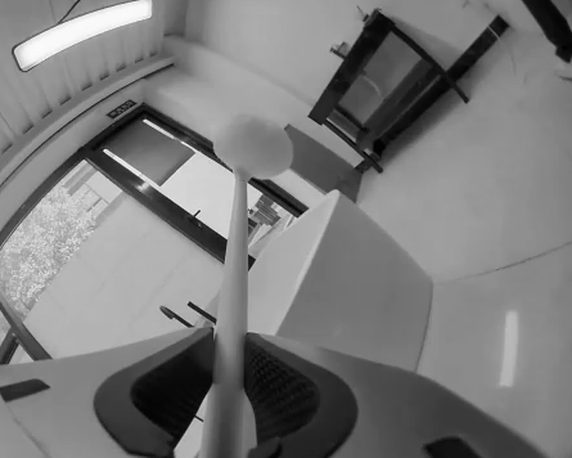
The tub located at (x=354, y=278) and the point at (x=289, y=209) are 5.3 feet apart.
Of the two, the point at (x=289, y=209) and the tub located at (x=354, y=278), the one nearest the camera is the tub located at (x=354, y=278).
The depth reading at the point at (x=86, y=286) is 3.3 feet.
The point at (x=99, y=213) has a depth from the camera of 4.0 feet.
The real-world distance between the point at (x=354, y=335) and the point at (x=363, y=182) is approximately 6.1 feet.
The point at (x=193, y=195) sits 5.5 feet from the camera.
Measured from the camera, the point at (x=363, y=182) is 6.8 feet away.
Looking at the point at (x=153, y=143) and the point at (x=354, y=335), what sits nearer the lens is the point at (x=354, y=335).
